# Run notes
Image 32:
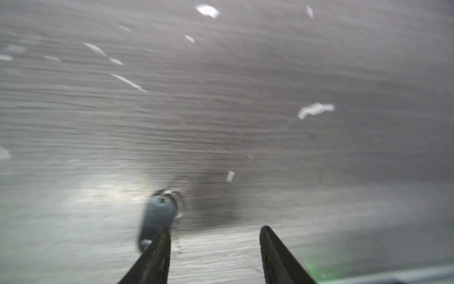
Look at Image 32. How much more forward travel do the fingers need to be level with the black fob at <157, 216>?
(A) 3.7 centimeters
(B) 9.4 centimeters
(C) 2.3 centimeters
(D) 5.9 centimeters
C
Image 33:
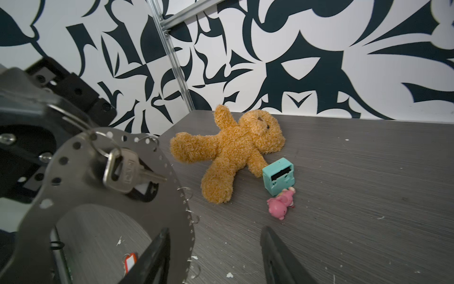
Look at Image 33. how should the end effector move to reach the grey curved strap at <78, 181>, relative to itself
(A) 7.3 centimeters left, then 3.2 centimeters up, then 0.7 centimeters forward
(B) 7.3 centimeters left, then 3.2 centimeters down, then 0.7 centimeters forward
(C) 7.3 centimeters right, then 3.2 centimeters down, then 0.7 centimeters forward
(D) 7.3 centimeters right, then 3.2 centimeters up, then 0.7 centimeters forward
A
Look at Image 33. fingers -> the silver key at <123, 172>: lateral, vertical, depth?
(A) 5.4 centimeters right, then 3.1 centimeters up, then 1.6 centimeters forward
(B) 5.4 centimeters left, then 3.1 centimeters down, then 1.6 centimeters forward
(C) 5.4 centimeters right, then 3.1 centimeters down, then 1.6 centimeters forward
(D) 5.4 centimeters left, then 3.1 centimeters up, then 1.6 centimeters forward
D
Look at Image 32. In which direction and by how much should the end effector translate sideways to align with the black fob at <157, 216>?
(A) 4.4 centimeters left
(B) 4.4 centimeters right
A
